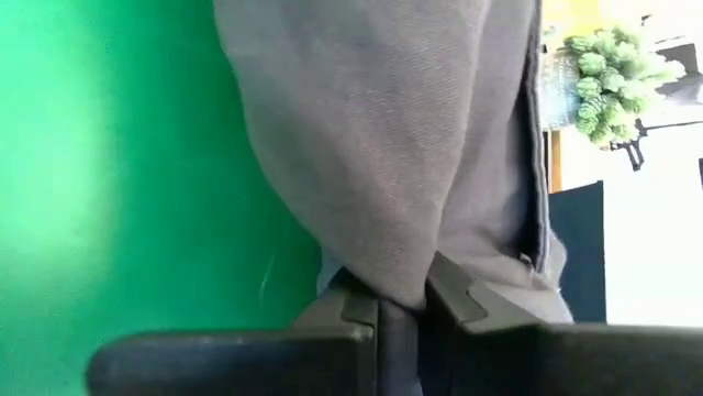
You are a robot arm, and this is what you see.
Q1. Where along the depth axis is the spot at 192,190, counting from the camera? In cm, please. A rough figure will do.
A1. ~11 centimeters.

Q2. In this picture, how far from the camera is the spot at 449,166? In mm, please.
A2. ~81 millimeters.

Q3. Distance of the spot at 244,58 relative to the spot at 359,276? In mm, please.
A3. ~56 millimeters.

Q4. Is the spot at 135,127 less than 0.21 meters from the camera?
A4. Yep.

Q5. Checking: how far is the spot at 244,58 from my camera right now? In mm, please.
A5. ~83 millimeters.

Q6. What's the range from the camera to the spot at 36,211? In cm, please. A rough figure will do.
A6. ~8 centimeters.

